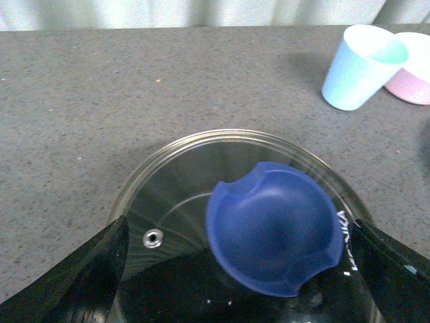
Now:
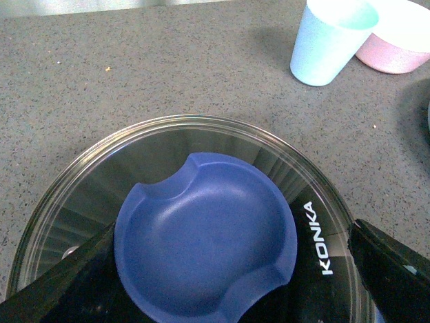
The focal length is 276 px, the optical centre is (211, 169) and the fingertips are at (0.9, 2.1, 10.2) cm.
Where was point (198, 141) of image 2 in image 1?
[246, 152]
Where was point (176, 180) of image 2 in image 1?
[247, 180]
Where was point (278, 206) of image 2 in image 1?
[326, 209]
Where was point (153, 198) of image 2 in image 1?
[232, 193]
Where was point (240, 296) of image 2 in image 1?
[300, 271]
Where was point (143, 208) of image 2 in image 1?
[226, 200]
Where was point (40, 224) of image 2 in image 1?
[122, 208]
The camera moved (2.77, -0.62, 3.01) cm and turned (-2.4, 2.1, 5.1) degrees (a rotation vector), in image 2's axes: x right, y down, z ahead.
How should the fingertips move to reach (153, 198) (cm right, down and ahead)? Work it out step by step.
In image 1: (232, 193)
Lens distortion: small
Without the rotation = (232, 193) rotated by (2.4, -2.1, -5.1) degrees = (223, 180)
Disparity in x = 223 - 153 = 70 px
Pixels from centre = 223 - 211 = 12 px
Depth = (focal length · move right - pixels from centre · move ahead) / disparity = (276 · 2.77 - 12 · 3.01) / 70 = (764.52 - 36.12) / 70 = 728.4 / 70 = 10.4 cm
Right of the camera = (x - centre x) · depth / focal length = (153 - 211) · 10.4 / 276 = -2.2 cm
Down from the camera = (y - centre y) · depth / focal length = (198 - 169) · 10.4 / 276 = 1.1 cm
Offset = (right, down, depth) - fingertips = (-2.2, 1.1, 10.4) - (0.9, 2.1, 10.2) = (-3.1, -1.0, 0.2) cm
Between the fingers? maybe
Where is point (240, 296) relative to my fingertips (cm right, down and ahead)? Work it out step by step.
In image 1: (300, 271)
Lens distortion: small
Without the rotation = (300, 271) rotated by (2.4, -2.1, -5.1) degrees = (296, 249)
Disparity in x = 296 - 240 = 56 px
Pixels from centre = 296 - 211 = 85 px
Depth = (focal length · move right - pixels from centre · move ahead) / disparity = (276 · 2.77 - 85 · 3.01) / 56 = (764.52 - 255.85) / 56 = 508.67 / 56 = 9.1 cm
Right of the camera = (x - centre x) · depth / focal length = (240 - 211) · 9.1 / 276 = 1.0 cm
Down from the camera = (y - centre y) · depth / focal length = (296 - 169) · 9.1 / 276 = 4.2 cm
Offset = (right, down, depth) - fingertips = (1.0, 4.2, 9.1) - (0.9, 2.1, 10.2) = (0.1, 2.1, -1.1) cm
Between the fingers? maybe
